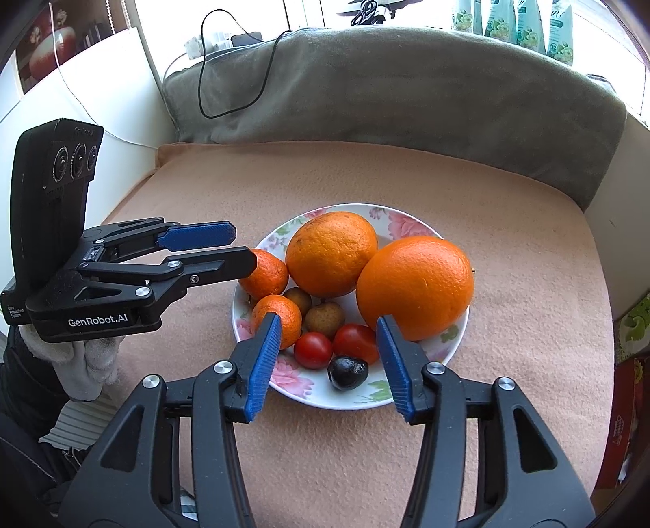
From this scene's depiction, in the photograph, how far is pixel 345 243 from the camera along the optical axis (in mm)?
161

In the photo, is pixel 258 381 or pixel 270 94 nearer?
pixel 258 381

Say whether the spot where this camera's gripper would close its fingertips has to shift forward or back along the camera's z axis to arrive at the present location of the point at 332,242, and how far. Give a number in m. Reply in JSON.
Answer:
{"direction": "forward", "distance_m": 0.032}

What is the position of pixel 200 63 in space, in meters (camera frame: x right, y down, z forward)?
(-0.244, -0.375, 0.330)

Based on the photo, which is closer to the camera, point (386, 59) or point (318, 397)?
point (318, 397)

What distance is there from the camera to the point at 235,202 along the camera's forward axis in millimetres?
324

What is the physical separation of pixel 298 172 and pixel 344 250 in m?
0.215

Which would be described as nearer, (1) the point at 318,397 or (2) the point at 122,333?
(2) the point at 122,333

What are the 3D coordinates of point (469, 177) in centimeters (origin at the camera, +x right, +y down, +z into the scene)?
(18.0, -10.0, 27.0)

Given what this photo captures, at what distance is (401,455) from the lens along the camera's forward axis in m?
0.119

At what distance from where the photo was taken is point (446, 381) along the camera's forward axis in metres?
0.067

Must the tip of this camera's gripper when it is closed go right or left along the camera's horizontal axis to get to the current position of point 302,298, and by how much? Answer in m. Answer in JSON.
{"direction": "left", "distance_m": 0.019}

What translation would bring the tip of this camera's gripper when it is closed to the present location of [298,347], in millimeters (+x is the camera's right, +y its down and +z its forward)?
(-19, 22, 24)

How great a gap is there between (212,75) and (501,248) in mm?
487

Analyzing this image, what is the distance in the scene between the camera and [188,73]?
345mm

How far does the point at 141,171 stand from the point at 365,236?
22.43 inches

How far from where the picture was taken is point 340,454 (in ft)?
0.415

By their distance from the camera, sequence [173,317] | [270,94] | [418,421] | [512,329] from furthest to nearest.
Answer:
1. [270,94]
2. [173,317]
3. [512,329]
4. [418,421]

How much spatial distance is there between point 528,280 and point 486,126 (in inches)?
7.58

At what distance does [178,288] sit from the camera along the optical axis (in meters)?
0.111

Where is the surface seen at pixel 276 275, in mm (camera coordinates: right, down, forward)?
(-35, 13, 171)

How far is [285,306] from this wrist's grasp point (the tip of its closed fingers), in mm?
37

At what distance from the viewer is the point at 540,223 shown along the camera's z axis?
21.2 centimetres

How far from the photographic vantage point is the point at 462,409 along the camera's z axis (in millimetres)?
54

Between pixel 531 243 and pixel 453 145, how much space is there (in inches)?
6.44

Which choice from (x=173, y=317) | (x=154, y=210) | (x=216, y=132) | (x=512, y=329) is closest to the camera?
(x=512, y=329)

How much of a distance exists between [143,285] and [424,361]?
0.428ft
